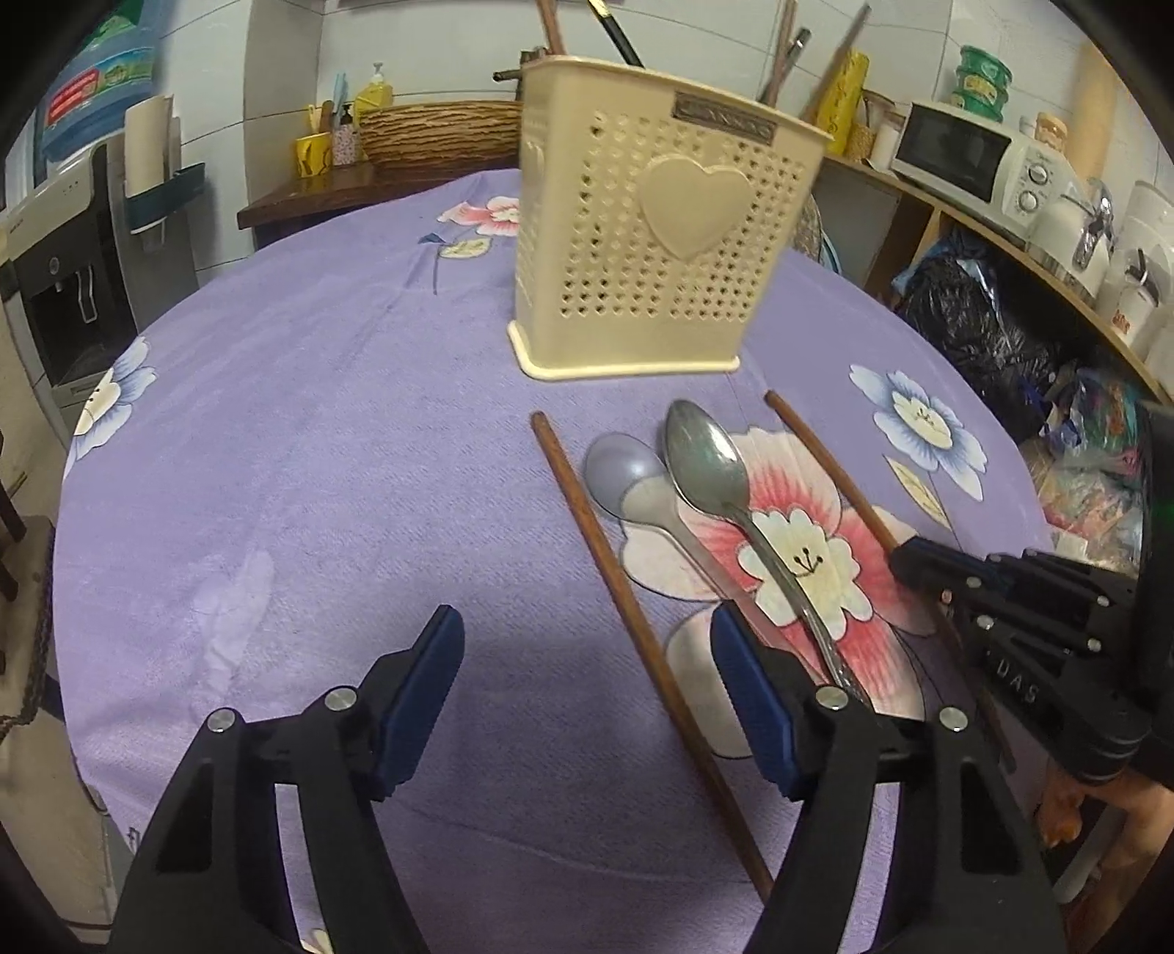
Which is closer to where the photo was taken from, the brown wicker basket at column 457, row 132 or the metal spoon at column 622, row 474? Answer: metal spoon
